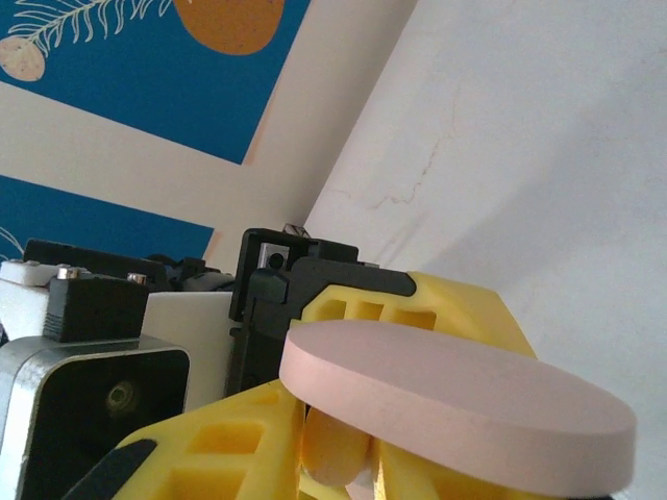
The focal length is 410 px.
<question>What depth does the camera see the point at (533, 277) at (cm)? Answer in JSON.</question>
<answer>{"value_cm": 37.3}</answer>
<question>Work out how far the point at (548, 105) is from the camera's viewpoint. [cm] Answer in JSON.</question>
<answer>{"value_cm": 39.6}</answer>
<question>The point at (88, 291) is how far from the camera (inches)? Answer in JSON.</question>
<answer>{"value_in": 4.0}</answer>
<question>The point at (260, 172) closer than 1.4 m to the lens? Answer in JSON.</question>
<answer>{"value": true}</answer>
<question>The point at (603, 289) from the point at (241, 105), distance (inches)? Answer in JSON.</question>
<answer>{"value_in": 21.0}</answer>
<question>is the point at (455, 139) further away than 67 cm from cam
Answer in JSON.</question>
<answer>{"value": false}</answer>
